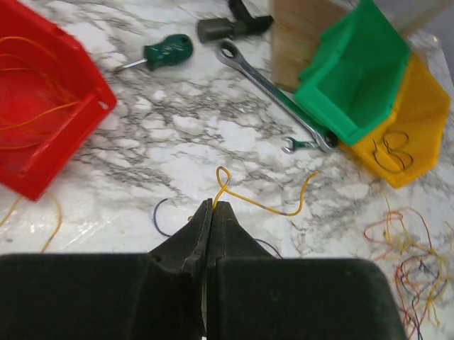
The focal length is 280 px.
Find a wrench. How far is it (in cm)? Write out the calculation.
Position in the image: (229, 54)
Edges: (218, 45), (333, 148)
Apparent span = sqrt((333 - 218)^2 + (148 - 45)^2) = 154 px
Physical span ≈ 22.4 cm
Distance = focal length * physical span / apparent span = 280 * 22.4 / 154 = 40.7 cm
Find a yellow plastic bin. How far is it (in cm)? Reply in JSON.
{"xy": [399, 150], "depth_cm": 46.5}
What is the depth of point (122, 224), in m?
0.275
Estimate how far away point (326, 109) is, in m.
0.386
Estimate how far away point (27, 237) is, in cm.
23.8
